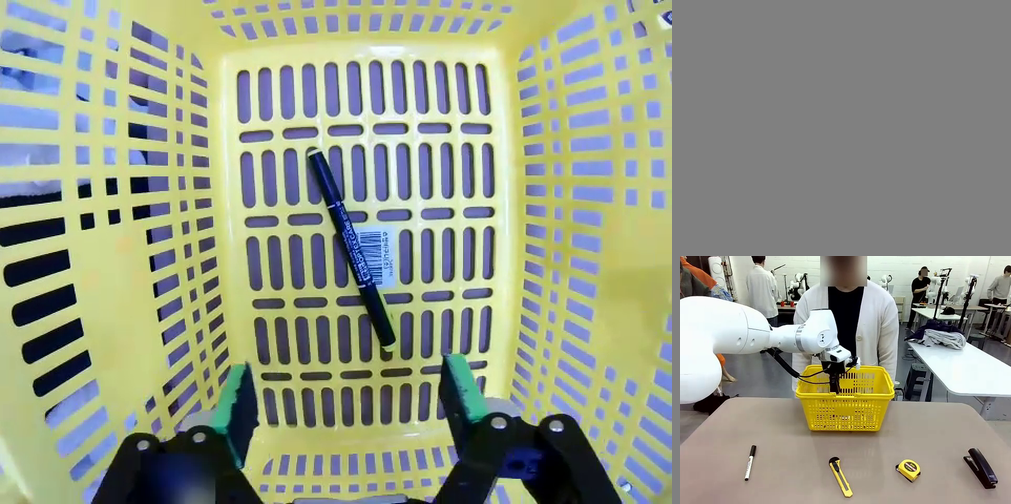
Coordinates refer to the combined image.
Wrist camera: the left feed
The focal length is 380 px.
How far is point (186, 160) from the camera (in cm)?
18.6
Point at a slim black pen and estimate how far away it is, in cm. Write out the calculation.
Position in the image: (352, 247)
Edges: (312, 149), (391, 347)
Size in pixels = sqrt((391 - 312)**2 + (347 - 149)**2) = 213 px
Real size ~ 13.3 cm
Distance = focal length * real size / size in pixels = 380 * 13.3 / 213 = 23.7 cm
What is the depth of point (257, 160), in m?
0.226
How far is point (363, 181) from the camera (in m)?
0.229
